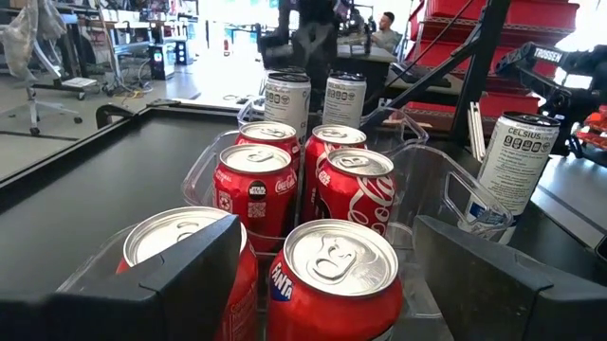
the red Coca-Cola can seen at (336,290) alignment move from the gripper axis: 0.2 cm right; 3.2 cm down
